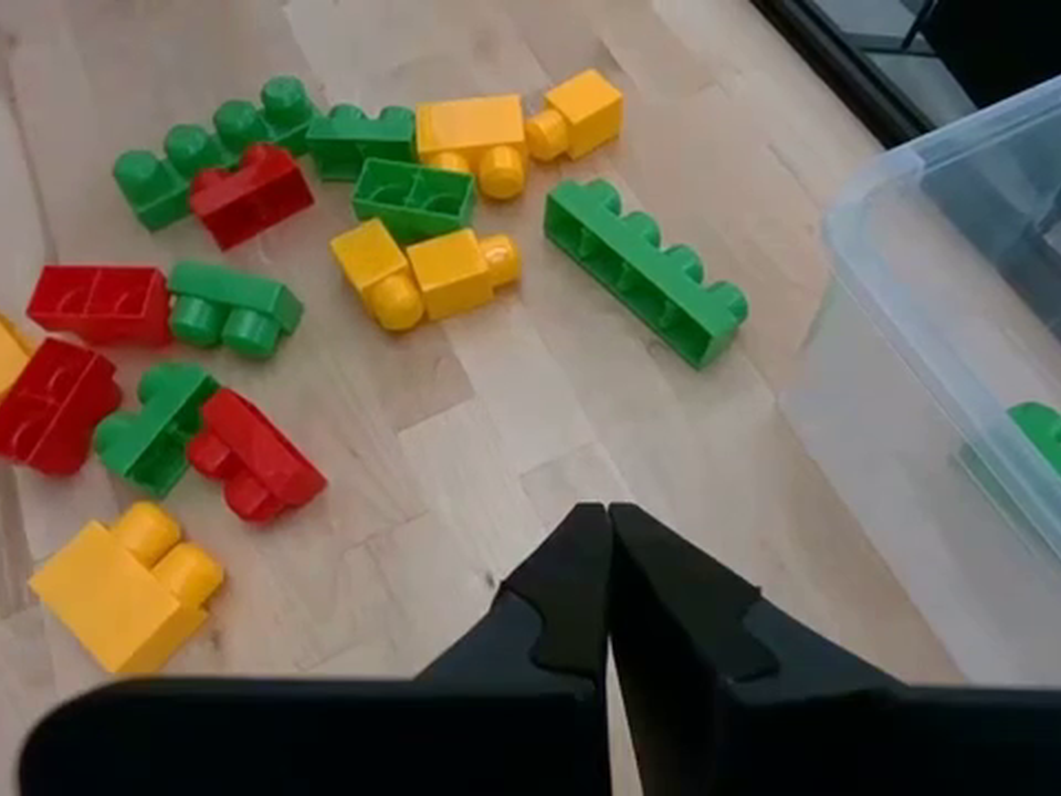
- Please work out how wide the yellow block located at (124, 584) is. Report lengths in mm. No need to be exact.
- 68 millimeters
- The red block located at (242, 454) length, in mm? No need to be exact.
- 63 millimeters
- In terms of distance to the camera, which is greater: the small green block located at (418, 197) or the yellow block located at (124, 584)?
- the small green block
